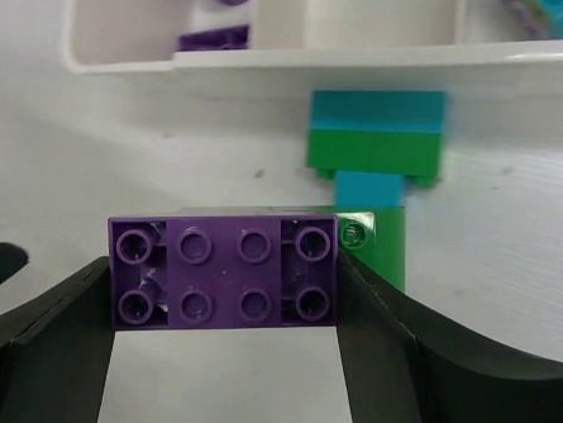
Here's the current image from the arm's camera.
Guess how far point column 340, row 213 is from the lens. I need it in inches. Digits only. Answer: 6.8
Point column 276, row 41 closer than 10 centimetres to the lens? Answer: Nope
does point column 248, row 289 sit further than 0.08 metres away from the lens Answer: Yep
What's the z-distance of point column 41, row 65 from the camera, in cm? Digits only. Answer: 35.9
